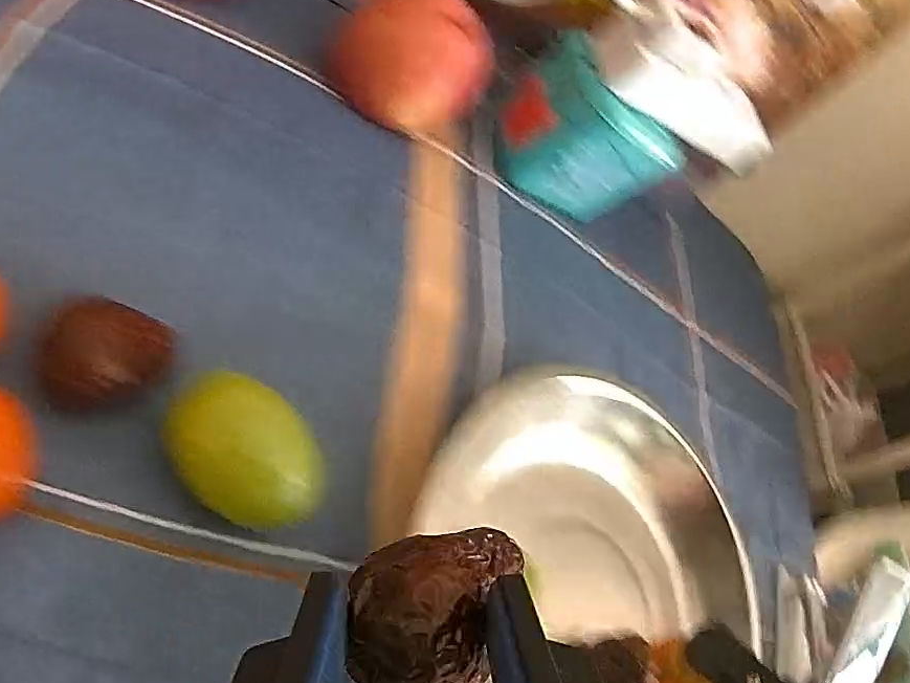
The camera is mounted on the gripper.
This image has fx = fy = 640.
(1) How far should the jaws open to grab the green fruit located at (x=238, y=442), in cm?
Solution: 5.1 cm
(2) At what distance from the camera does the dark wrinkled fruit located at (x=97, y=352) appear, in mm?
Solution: 163 mm
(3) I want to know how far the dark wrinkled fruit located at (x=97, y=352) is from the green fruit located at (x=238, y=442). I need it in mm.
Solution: 48 mm
